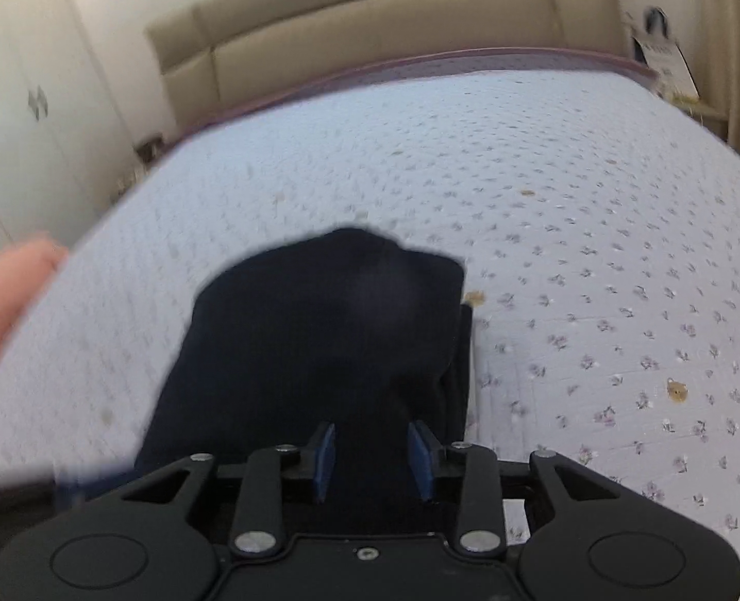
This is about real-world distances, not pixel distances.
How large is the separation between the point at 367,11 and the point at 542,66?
0.670m

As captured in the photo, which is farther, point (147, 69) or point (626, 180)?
point (147, 69)

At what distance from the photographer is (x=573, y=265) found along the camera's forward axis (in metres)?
0.411

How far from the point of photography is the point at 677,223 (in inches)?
16.78

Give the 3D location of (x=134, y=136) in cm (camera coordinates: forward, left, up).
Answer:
(174.3, 131.7, 96.0)

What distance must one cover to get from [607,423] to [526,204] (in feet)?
1.170

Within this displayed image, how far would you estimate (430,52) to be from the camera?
3.983ft

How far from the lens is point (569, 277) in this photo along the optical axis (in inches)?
15.62

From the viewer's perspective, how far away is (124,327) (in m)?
0.526

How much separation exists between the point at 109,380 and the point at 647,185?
890mm

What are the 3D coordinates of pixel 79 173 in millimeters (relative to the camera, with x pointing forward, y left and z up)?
(1435, 1423, 669)

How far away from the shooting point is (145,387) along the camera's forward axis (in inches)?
16.26

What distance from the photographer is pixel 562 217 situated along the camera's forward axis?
1.582ft

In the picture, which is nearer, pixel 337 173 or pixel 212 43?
pixel 337 173

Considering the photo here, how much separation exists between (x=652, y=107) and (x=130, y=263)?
139.3cm

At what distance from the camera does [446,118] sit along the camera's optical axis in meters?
0.850

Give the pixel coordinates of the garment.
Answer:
(324, 349)

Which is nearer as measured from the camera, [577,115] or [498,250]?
[498,250]
